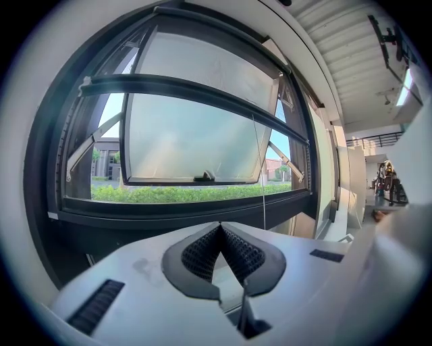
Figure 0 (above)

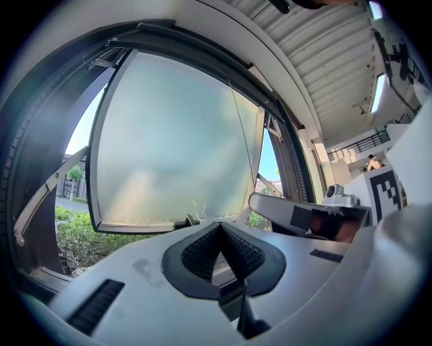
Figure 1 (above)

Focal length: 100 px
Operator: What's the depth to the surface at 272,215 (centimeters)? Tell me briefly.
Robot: It's 10.2 cm away.
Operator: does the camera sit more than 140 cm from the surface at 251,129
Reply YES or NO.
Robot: NO
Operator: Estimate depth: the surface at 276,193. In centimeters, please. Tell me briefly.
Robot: Maybe 48.7 cm.
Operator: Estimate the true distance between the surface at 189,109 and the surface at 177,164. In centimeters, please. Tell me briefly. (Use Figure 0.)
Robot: Approximately 27.0 cm.
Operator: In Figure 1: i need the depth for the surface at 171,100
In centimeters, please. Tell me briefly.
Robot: Somewhere near 35.0 cm.
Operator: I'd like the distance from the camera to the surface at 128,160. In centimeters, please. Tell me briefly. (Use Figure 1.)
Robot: It's 29.8 cm away.
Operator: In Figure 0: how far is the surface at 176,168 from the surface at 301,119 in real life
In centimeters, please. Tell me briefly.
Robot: I'd say 70.1 cm.
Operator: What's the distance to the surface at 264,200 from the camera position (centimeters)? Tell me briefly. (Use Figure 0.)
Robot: The camera is 24.0 cm from the surface at 264,200.
